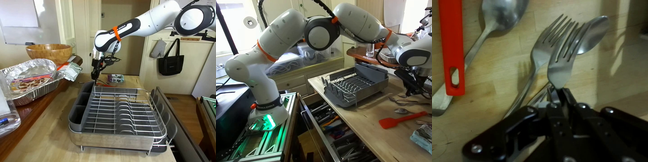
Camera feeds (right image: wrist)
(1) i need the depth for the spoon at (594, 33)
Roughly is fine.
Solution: 21 cm
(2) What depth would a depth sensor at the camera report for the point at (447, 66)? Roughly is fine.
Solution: 17 cm
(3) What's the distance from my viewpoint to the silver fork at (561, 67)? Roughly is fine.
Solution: 17 cm
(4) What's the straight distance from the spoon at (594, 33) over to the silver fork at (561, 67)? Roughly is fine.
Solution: 7 cm
